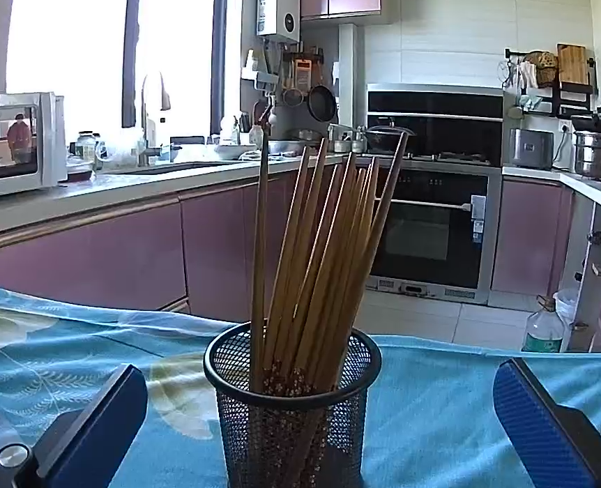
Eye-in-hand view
Point (595, 42) is how far from the camera?

2.02m

What's the depth to point (379, 254)?

2.46m

For this image, is the camera closer to point (357, 89) or not, when compared with point (106, 29)?

no

depth from camera for point (313, 56)

2.78m

what depth is point (424, 263) at

2.36m

Distance of point (513, 157) from the lens?

2.23m

What distance is there between point (379, 254) and point (595, 42)?

2.00m

